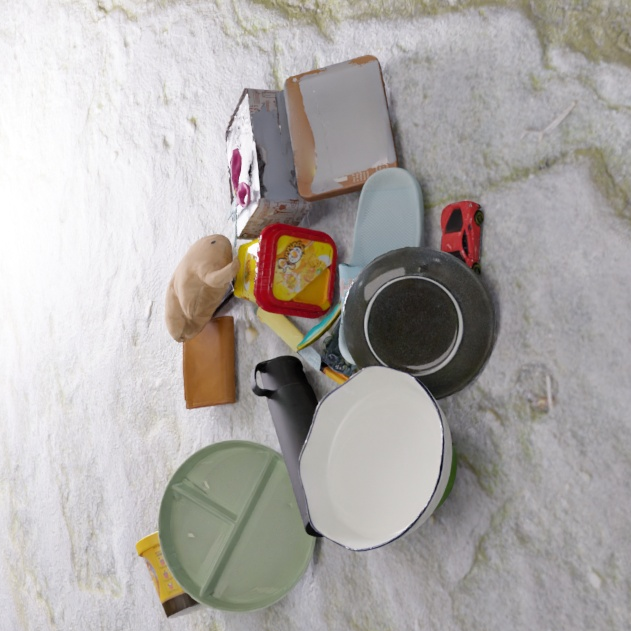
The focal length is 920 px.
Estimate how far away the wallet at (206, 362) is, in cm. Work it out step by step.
Opposite edges: (213, 318), (216, 405)
Physical size ≈ 13.2 cm
Size in pixels = √((216 - 213)² + (405 - 318)²) = 87 px
Depth = focal length × physical size / size in pixels = 920 × 13.2 / 87 = 139.6 cm
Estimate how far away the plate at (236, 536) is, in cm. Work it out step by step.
Opposite edges: (236, 440), (236, 611)
Physical size ≈ 22.9 cm
Size in pixels = 611 - 440 = 171 px
Depth = focal length × physical size / size in pixels = 920 × 22.9 / 171 = 123.2 cm
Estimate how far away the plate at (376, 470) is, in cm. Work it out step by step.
Opposite edges: (372, 365), (372, 549)
Physical size ≈ 20.4 cm
Size in pixels = 549 - 365 = 184 px
Depth = focal length × physical size / size in pixels = 920 × 20.4 / 184 = 102.0 cm
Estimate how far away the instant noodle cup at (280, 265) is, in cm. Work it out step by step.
Opposite edges: (235, 276), (338, 275)
Physical size ≈ 13.7 cm
Size in pixels = √((338 - 235)² + (276 - 275)²) = 103 px
Depth = focal length × physical size / size in pixels = 920 × 13.7 / 103 = 122.4 cm
